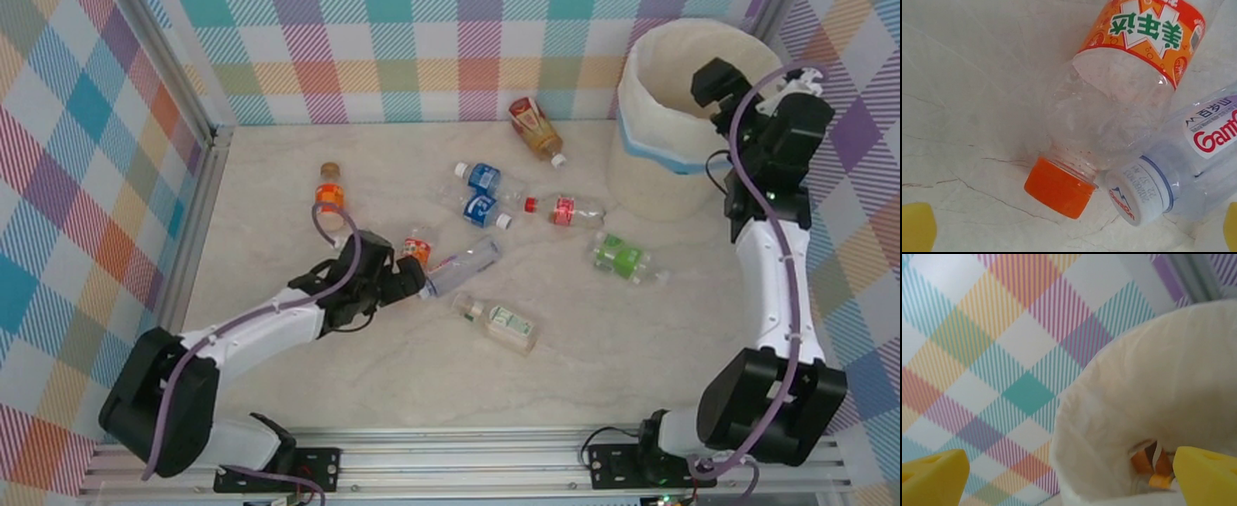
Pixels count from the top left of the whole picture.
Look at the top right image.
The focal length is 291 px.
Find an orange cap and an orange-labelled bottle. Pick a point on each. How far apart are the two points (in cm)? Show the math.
Orange cap: pixel (1059, 187), depth ~ 12.3 cm
Orange-labelled bottle: pixel (1140, 55), depth ~ 12.1 cm
Gap across the image ~ 6.5 cm
Depth gap = 12.3 - 12.1 = 0.2 cm
Straight-line distance = sqrt(gap across the image**2 + depth gap**2) = sqrt(6.5**2 + 0.2**2) = 6.5 cm
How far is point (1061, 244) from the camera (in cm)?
16.1
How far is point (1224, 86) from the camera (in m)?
0.221
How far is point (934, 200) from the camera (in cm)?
13.9
